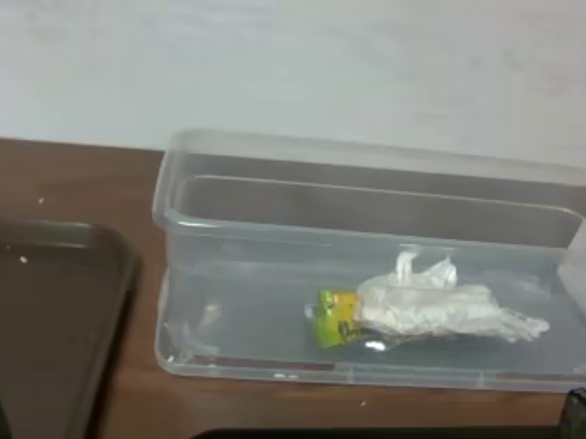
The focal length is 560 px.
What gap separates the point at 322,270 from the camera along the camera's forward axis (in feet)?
1.005

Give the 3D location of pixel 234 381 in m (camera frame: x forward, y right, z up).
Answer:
(0.318, -0.034, -0.095)

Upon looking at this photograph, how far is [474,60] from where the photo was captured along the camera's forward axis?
1.906 feet

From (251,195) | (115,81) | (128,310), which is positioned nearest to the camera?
(128,310)

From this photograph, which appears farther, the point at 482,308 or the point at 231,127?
the point at 231,127

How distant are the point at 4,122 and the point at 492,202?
19.07 inches

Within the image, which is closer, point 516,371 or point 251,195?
point 516,371

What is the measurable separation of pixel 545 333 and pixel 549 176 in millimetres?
126

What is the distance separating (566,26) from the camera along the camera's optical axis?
1.877 ft

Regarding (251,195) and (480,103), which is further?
(480,103)

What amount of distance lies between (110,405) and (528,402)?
0.247m

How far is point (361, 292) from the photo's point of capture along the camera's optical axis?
324mm

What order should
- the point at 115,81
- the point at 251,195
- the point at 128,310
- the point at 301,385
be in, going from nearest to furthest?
1. the point at 301,385
2. the point at 128,310
3. the point at 251,195
4. the point at 115,81

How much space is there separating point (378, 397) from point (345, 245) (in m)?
0.099

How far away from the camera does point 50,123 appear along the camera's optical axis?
0.576 metres

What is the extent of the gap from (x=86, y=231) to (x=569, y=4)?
0.505 m

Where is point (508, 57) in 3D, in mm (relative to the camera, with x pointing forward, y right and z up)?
(582, 220, 166)

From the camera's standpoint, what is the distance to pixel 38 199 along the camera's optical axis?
47.0 cm

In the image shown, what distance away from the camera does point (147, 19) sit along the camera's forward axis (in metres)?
0.533

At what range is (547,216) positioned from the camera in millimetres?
427

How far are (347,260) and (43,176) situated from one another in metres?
0.336

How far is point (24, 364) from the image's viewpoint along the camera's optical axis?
12.01 inches

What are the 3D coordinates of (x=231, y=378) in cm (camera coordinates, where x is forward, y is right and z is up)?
(31.9, -3.6, -9.3)
